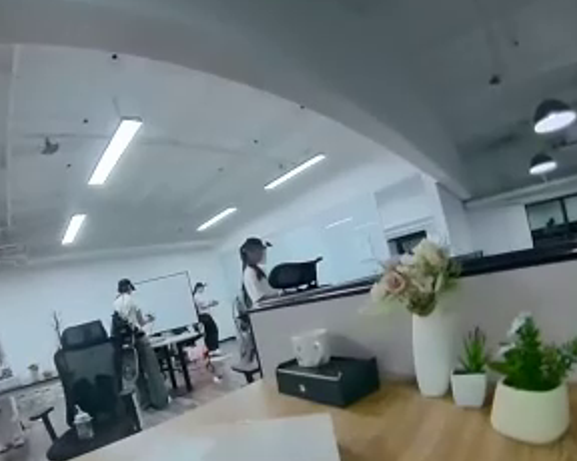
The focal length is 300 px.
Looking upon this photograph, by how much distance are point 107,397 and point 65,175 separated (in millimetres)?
3551

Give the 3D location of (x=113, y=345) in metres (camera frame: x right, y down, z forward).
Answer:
(-1.139, 0.720, 1.651)

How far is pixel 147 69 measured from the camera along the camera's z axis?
2899mm

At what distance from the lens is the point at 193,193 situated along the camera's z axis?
5299 mm

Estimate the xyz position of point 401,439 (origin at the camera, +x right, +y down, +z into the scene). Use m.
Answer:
(0.216, 0.328, 0.442)

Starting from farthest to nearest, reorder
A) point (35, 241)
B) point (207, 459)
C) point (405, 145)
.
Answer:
1. point (35, 241)
2. point (405, 145)
3. point (207, 459)

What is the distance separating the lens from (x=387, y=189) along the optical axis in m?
5.306

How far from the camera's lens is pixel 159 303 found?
4.018 meters

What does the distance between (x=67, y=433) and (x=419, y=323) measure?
75.06 inches

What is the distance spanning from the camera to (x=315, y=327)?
0.877m

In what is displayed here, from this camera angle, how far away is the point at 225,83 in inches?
137.59

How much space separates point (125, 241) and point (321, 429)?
593.6cm

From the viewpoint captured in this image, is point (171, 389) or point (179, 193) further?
point (179, 193)

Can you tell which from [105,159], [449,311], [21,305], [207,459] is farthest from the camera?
[21,305]

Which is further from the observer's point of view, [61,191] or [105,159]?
[61,191]

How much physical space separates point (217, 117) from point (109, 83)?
1461 millimetres

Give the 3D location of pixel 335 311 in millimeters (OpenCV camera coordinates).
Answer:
(136, 216, 842)

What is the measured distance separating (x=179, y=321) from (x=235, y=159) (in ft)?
8.842

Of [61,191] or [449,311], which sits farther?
[61,191]

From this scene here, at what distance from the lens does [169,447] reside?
0.384 meters

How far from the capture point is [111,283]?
16.228 feet

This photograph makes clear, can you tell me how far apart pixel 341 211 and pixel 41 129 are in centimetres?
457.5

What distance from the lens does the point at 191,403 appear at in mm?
2724
